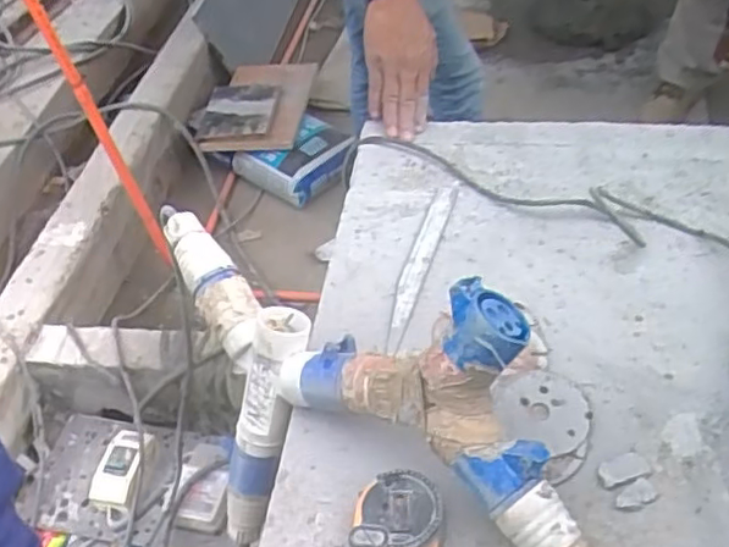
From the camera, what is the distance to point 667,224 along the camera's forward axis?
30.84 inches

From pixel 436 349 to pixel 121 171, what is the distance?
1.261 m

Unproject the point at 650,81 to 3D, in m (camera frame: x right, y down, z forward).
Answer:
(0.727, -0.489, 1.882)

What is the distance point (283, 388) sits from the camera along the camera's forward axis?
668mm

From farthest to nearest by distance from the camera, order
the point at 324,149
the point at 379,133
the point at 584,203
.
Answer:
the point at 324,149
the point at 379,133
the point at 584,203

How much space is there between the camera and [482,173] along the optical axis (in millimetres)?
864

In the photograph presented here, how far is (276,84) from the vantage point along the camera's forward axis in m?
1.995

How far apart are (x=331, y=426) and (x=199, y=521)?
73.0 cm

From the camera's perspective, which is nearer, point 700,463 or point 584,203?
point 700,463

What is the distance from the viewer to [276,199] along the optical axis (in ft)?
6.160

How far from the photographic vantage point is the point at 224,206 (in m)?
1.954

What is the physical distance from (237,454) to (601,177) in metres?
0.488

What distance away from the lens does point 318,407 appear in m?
0.639

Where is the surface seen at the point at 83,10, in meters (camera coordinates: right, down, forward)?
(-0.928, -0.871, 2.513)

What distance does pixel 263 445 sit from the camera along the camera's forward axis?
0.706 m

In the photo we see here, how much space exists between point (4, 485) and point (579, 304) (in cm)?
53.4

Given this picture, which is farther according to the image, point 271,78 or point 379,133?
point 271,78

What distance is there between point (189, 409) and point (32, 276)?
1.458 ft

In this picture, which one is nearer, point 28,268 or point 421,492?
point 421,492

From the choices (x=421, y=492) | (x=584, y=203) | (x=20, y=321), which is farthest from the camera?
(x=20, y=321)

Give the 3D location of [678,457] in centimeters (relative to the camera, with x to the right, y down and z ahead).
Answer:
(25.3, 14.8, 59.5)

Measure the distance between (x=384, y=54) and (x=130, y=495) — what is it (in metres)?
0.891

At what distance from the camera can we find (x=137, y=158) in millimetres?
1841
